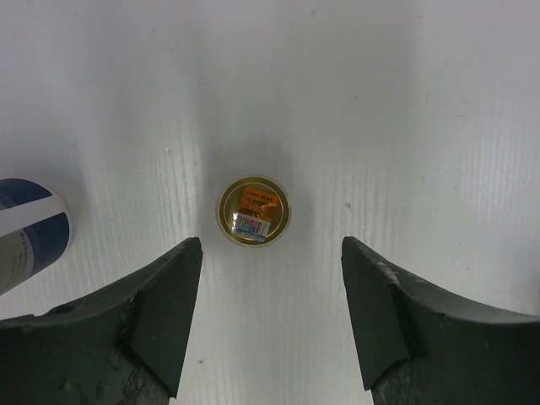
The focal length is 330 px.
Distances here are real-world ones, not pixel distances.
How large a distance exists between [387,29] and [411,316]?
14.9cm

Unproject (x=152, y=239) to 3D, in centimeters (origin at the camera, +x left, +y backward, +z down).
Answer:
(6.8, -18.2, 2.1)

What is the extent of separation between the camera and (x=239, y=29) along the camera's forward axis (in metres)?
0.163

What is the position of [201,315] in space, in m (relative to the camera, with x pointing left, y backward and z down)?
(0.043, -0.192, 0.067)

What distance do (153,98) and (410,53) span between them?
0.134m

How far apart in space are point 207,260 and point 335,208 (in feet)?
0.254

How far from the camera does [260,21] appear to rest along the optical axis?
163 millimetres

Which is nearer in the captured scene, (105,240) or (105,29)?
(105,29)

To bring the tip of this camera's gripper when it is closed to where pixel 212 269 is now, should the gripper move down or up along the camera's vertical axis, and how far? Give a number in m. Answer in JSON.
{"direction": "down", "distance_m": 0.019}

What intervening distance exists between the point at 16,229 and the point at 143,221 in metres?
0.056

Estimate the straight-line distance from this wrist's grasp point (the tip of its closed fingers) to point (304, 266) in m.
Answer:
0.047

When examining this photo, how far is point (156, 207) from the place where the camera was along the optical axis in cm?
17.9

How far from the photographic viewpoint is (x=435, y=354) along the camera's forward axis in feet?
0.201

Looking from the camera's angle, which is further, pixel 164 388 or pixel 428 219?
pixel 428 219

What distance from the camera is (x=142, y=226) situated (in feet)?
0.592

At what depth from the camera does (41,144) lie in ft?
0.558

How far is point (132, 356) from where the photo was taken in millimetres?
75

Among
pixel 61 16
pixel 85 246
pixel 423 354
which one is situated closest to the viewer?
pixel 423 354

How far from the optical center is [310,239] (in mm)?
185

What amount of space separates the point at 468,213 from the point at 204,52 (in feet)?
0.552

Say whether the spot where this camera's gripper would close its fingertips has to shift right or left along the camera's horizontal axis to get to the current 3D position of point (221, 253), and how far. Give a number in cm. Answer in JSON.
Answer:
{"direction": "left", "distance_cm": 2.8}

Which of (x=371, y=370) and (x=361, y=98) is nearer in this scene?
(x=371, y=370)

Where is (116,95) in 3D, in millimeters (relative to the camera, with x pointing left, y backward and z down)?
(81, -167, -54)

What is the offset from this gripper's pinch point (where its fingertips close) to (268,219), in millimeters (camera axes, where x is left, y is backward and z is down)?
(1, -18, -10)

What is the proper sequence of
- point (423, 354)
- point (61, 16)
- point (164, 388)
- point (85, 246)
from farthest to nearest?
point (85, 246), point (61, 16), point (164, 388), point (423, 354)

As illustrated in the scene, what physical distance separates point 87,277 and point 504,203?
0.240 meters

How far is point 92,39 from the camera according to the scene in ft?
0.530
